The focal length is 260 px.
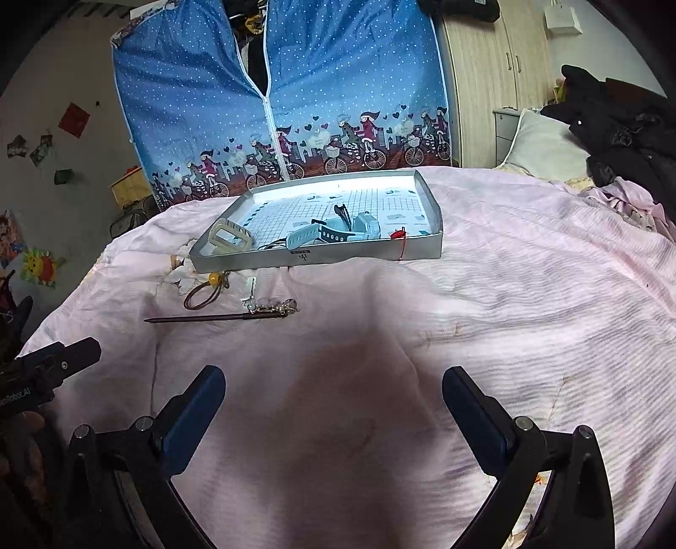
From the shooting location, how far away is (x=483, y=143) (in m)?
0.952

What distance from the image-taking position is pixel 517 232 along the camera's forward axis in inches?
10.44

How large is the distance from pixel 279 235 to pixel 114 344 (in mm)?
285

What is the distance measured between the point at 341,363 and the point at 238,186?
3.710ft

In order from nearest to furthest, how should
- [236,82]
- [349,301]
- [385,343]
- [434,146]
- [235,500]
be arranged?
[235,500], [385,343], [349,301], [236,82], [434,146]

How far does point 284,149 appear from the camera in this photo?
0.958 metres

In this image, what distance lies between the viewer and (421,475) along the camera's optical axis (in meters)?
0.110

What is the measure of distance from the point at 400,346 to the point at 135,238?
0.641m

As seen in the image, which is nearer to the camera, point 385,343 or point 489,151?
point 385,343

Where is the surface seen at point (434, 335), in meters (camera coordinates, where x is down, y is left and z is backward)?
(0.032, -0.078, -0.190)

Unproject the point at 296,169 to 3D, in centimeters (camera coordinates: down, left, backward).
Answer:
(-53.7, 16.0, -102.4)

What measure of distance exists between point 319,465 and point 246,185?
3.873 feet

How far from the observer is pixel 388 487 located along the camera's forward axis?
4.30 inches

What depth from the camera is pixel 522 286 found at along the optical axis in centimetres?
20.6

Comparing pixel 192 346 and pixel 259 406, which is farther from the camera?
pixel 192 346

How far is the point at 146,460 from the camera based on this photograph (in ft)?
0.151

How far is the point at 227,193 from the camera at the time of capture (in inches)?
42.79

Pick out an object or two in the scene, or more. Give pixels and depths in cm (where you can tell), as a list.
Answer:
- red string [399, 235]
- small white clip [250, 289]: 29.5 cm
- beige square hair clip [230, 239]
- yellow bead [214, 278]: 31.0 cm
- grey tray [338, 256]: 29.2 cm
- pillow [545, 148]
